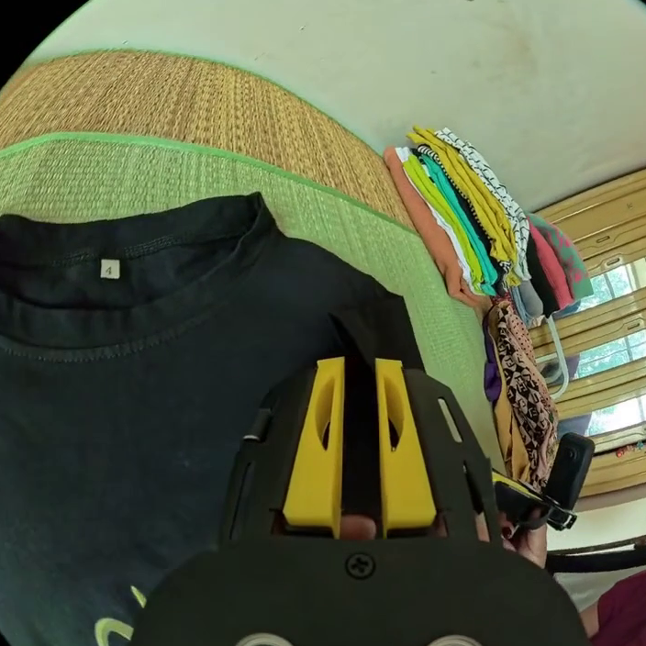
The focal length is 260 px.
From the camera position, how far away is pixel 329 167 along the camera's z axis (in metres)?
0.469

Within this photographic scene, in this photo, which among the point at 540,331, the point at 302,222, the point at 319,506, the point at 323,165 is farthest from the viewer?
the point at 540,331

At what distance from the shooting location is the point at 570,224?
3.924ft

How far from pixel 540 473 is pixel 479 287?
62.2 cm

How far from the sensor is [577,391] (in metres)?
1.193

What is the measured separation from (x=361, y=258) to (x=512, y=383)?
1.894 ft

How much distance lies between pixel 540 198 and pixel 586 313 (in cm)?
83.3

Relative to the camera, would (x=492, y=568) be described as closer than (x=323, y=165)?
Yes

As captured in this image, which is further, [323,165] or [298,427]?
[323,165]

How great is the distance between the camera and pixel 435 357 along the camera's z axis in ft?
1.515

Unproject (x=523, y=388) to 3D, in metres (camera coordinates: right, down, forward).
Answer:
(0.570, 0.167, 0.574)

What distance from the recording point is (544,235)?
97.1 centimetres

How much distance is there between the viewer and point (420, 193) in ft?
2.137

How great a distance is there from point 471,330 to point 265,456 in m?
0.763

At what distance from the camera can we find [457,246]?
1.930ft

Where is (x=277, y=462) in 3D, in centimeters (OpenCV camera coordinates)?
(-1.5, 4.1, 7.0)

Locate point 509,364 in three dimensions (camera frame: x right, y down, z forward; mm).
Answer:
(554, 105, 631)

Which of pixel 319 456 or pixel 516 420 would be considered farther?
pixel 516 420

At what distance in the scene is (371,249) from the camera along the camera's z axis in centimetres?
44.8

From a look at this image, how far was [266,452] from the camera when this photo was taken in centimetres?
7.4

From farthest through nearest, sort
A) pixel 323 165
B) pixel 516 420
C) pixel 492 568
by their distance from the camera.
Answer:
pixel 516 420
pixel 323 165
pixel 492 568

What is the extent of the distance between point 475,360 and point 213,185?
69.5 centimetres

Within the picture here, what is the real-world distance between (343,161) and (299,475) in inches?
24.18
